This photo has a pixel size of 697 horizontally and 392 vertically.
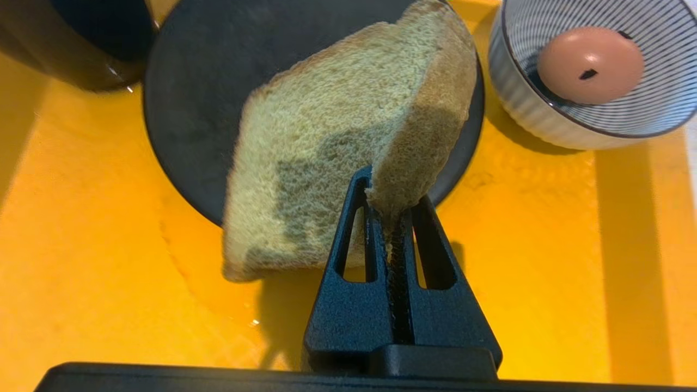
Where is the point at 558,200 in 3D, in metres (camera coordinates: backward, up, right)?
(-0.223, -0.003, 0.133)

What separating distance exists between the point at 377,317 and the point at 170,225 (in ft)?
0.534

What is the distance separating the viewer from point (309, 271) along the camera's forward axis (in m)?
0.196

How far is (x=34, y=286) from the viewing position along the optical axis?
0.183 metres

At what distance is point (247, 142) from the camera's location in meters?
0.168

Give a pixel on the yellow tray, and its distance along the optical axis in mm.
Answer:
[81,244], 190 mm

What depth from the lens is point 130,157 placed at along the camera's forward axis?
20.4 centimetres

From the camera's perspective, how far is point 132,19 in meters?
0.180

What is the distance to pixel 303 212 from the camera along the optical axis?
14.3 centimetres

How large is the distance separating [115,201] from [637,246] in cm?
30.2

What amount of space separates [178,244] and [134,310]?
0.132 feet

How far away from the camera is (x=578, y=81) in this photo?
201 mm

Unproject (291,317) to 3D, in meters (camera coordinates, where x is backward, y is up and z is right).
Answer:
(-0.190, -0.066, -0.032)

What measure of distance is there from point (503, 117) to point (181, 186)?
0.203 m

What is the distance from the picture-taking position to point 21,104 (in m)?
0.200

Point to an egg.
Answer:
[591, 66]

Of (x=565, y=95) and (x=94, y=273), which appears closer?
(x=94, y=273)

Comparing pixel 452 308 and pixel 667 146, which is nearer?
pixel 452 308

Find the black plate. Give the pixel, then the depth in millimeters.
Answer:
[191,108], 198 millimeters

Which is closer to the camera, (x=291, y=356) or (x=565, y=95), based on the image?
(x=291, y=356)
